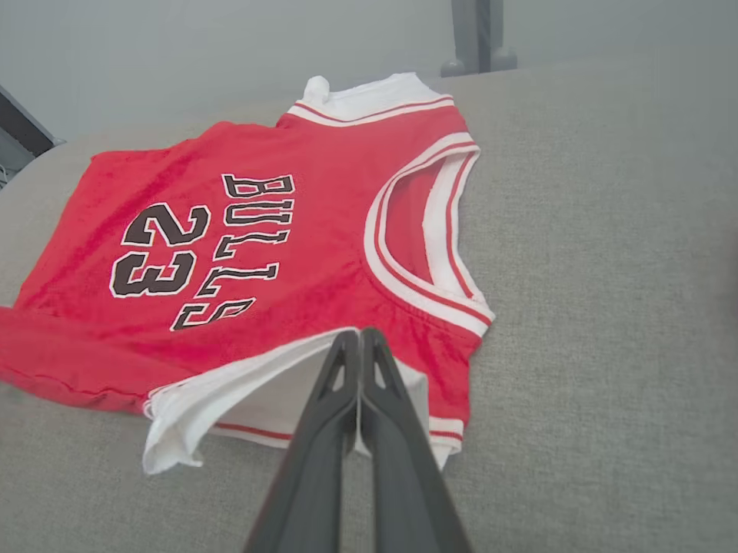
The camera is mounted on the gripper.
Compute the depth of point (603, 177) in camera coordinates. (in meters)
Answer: 0.255 meters.
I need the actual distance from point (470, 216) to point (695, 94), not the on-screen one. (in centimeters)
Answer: 19.4 centimeters.
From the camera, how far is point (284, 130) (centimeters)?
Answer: 36.3 centimeters.
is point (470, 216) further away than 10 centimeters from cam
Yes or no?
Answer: Yes.
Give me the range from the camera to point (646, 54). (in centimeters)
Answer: 32.6 centimeters.
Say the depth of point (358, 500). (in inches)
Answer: 6.9 inches.
